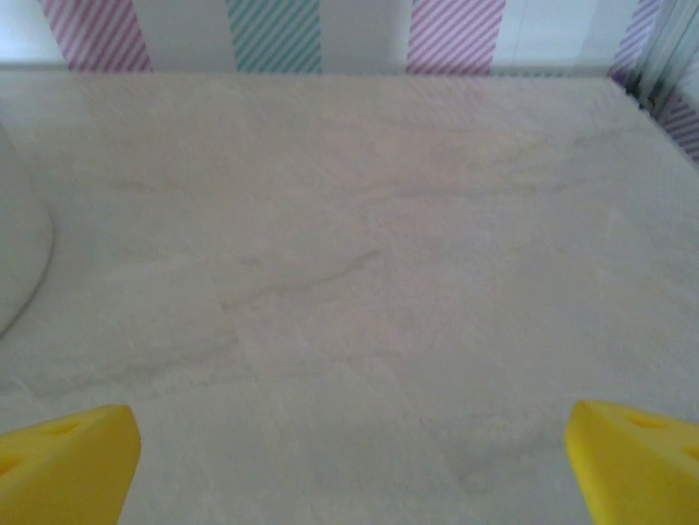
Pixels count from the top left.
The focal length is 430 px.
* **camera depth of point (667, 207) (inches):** 11.2
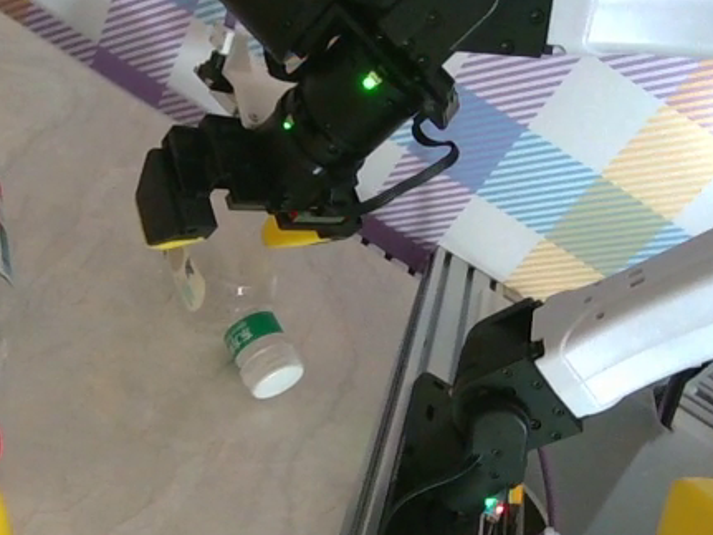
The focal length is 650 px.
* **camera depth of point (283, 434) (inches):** 17.4
